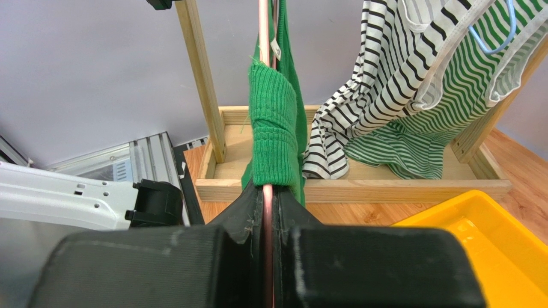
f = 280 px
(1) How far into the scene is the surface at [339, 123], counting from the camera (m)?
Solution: It's about 0.545 meters away.
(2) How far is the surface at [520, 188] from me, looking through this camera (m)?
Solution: It's about 0.541 meters away.
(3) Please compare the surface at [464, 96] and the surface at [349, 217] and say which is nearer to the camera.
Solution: Going with the surface at [464, 96].
